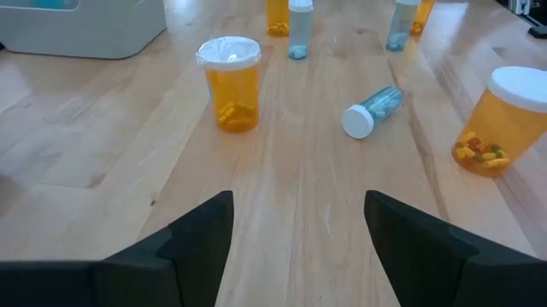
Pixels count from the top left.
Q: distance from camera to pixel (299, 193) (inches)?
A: The camera is 7.5 in from pixel (299, 193).
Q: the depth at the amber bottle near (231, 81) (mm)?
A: 199 mm, roughly.
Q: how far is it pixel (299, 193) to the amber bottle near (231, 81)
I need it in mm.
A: Looks like 93 mm.
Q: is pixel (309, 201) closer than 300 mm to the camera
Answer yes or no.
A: Yes
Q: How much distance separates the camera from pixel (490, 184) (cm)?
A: That's 19.6 cm.
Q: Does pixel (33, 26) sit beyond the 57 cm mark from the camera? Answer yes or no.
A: No
